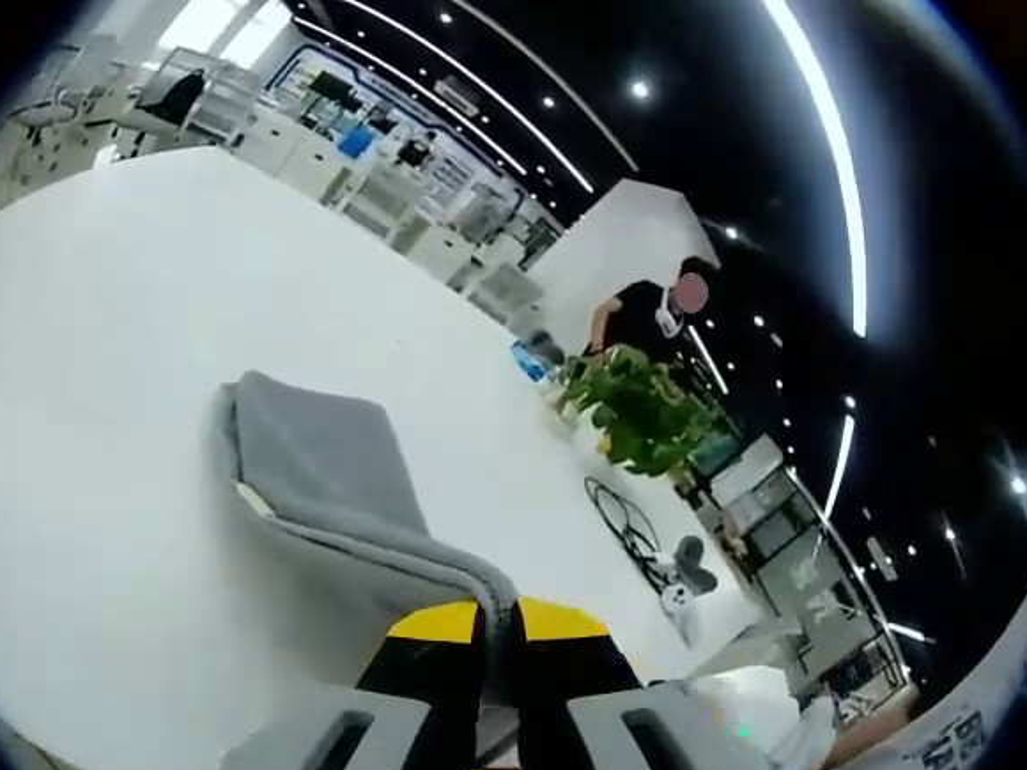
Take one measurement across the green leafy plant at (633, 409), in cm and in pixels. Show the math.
True size ≈ 36.0 cm
Edge pixels: (576, 358), (686, 456)
Size in the image = √((686 − 576)² + (456 − 358)²) = 147 px
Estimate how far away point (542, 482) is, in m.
0.622
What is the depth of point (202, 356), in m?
0.251
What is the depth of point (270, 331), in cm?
35.2
